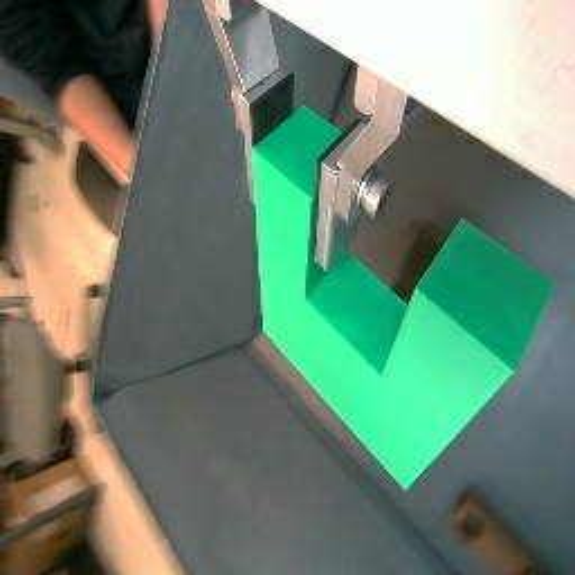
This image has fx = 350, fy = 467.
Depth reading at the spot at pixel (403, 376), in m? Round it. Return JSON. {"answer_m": 0.13}
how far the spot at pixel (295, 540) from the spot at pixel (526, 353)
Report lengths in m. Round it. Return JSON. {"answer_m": 0.29}
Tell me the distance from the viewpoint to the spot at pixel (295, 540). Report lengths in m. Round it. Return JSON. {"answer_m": 0.41}
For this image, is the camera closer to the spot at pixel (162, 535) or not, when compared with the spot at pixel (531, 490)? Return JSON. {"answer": false}
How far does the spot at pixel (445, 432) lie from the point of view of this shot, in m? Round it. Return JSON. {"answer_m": 0.12}
